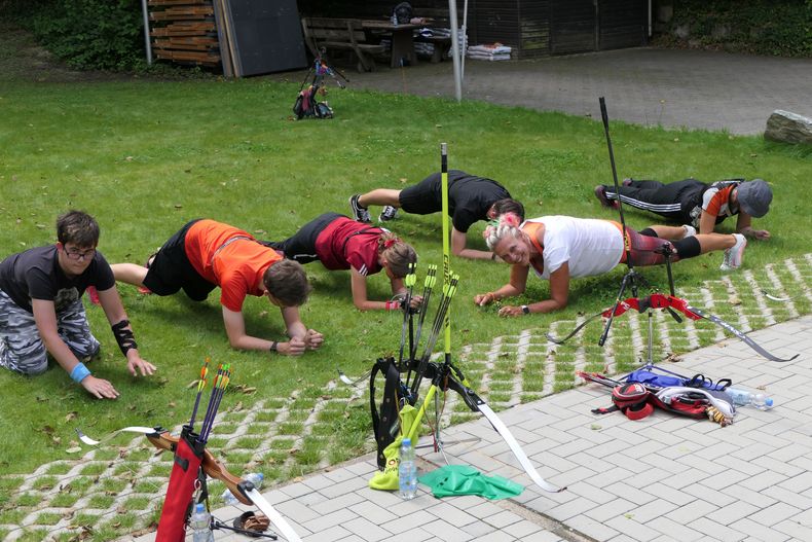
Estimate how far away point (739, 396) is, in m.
6.008
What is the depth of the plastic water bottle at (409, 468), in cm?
498.4
